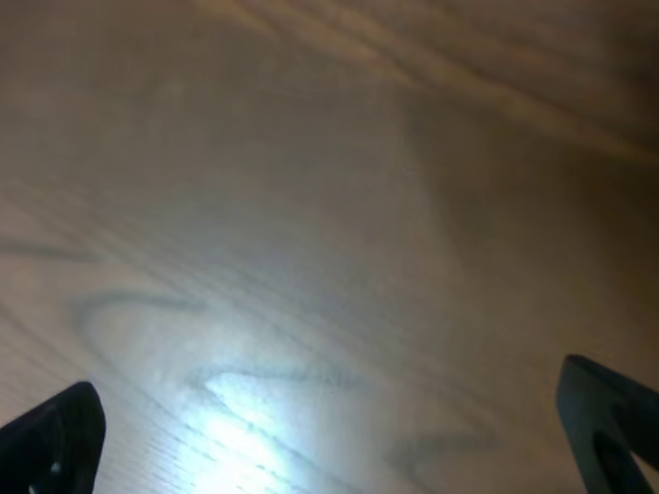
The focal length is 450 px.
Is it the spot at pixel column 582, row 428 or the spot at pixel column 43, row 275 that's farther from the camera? spot at pixel column 43, row 275
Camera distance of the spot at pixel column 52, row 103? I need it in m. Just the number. 0.301
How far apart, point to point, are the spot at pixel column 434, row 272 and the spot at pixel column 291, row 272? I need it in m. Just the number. 0.088
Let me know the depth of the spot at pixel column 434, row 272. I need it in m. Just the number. 0.273
